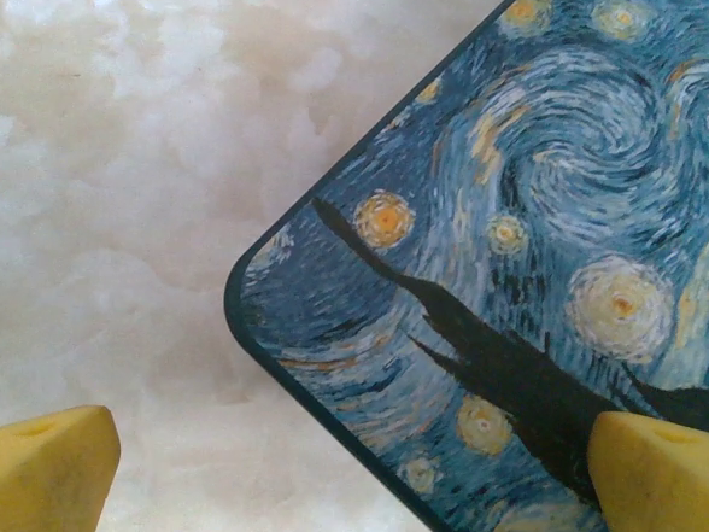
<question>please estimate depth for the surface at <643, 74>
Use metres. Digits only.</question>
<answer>0.120</answer>
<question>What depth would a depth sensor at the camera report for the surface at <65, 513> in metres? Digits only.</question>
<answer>0.079</answer>
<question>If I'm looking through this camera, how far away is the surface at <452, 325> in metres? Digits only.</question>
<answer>0.100</answer>
